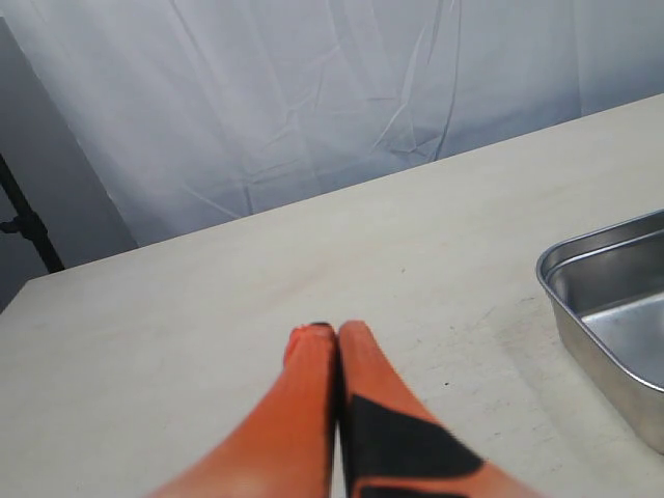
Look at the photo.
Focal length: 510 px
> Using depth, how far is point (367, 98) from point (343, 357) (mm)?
roughly 647mm
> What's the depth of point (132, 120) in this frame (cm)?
roughly 70.4cm
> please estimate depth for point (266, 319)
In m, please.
roughly 0.484m
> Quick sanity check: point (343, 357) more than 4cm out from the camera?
yes
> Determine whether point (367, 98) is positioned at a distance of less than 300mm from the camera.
no
